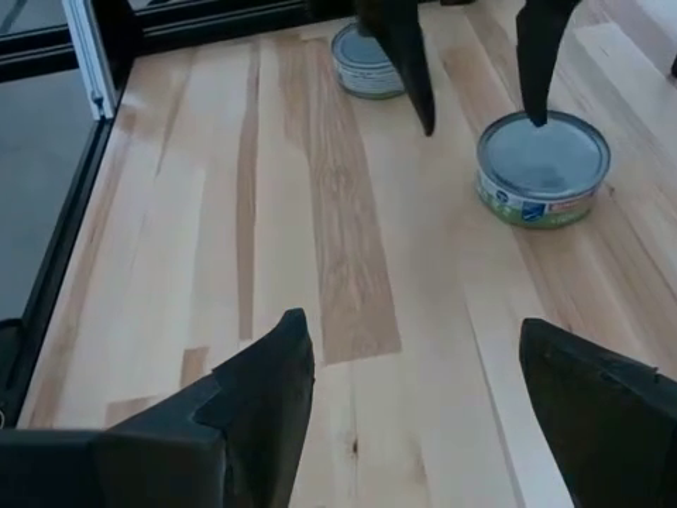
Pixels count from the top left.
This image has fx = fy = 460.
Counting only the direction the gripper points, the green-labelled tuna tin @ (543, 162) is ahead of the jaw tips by 208 millimeters.
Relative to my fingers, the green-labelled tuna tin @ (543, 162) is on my right.
